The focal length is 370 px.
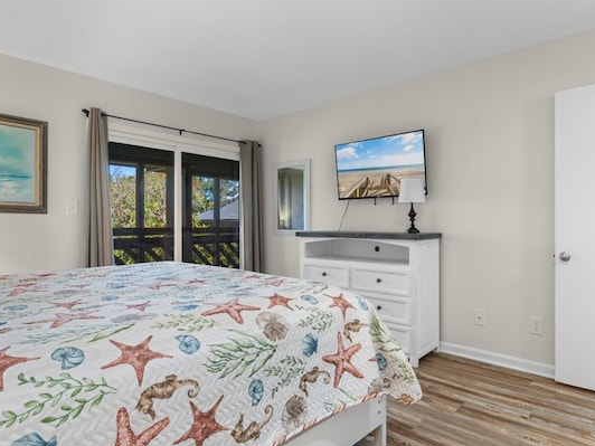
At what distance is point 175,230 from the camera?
3.88 m

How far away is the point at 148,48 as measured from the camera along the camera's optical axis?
109 inches

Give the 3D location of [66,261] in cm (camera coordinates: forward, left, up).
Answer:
(319, 193, -32)

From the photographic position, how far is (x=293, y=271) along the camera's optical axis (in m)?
4.30

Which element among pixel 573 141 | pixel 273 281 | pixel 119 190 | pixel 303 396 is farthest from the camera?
pixel 119 190

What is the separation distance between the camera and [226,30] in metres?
2.48

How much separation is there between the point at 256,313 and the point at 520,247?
2267 mm

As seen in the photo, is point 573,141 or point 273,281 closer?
point 273,281

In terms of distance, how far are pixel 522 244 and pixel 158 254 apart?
323 centimetres

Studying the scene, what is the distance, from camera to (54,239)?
10.3 feet

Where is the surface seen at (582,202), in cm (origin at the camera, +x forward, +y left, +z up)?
(229, -182, 13)

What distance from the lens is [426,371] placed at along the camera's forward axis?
2.64 m

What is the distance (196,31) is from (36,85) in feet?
4.91

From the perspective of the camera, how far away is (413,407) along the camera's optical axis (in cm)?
211

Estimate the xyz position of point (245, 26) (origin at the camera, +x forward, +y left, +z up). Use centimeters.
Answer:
(242, 33, 128)

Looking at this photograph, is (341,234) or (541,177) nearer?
(541,177)

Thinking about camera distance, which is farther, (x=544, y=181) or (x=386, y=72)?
(x=386, y=72)

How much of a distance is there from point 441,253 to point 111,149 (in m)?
3.09

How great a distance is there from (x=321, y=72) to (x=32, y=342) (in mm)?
2849

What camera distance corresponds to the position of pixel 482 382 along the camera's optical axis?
242 centimetres

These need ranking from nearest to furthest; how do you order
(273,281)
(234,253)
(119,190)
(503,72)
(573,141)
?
(273,281), (573,141), (503,72), (119,190), (234,253)

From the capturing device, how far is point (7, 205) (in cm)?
290

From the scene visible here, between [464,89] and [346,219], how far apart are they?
1575 mm
